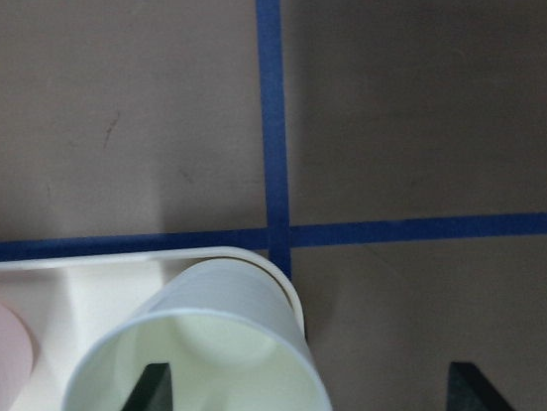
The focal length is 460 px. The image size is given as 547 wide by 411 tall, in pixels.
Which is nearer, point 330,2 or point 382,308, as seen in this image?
point 330,2

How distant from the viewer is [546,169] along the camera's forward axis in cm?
20.0

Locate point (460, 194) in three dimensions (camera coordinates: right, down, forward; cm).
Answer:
(8.2, -0.5, 20.2)

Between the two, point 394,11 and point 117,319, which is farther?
point 117,319

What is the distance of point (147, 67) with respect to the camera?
192 millimetres

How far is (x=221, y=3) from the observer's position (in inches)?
7.37

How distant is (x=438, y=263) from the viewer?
0.682 feet

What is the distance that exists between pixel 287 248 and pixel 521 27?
0.444ft

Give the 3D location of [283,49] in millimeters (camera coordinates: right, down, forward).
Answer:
(4, -65, 191)

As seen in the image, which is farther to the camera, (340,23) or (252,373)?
(252,373)

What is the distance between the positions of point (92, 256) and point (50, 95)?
0.232ft

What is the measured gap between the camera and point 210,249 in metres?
0.20

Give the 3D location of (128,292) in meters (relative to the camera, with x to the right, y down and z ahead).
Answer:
(-0.065, 0.039, 0.208)

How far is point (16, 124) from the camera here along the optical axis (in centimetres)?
19.6

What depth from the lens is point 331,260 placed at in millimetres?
208

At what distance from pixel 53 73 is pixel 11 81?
0.059ft

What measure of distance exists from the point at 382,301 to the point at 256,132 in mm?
96

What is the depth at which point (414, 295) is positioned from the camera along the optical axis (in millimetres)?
211

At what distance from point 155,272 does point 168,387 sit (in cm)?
7.3

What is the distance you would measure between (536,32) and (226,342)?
0.19m

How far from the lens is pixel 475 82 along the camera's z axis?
193 millimetres
